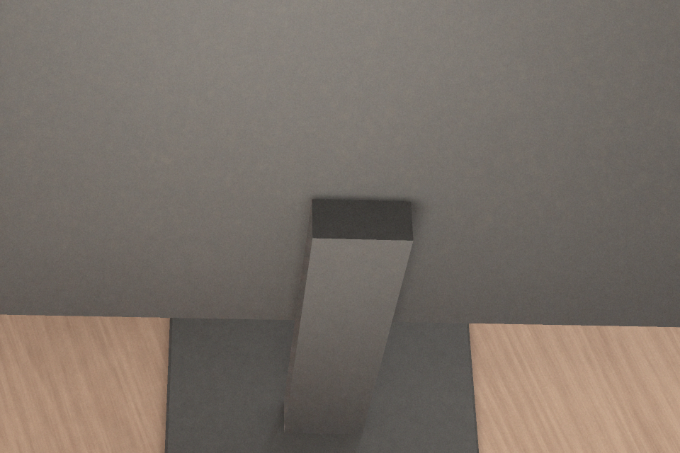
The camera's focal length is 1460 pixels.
Point (422, 137) sits 75.5 centimetres from the camera.
The depth of point (392, 335) is 106.7 centimetres.
The picture puts point (445, 400) at a depth of 104.4 centimetres.
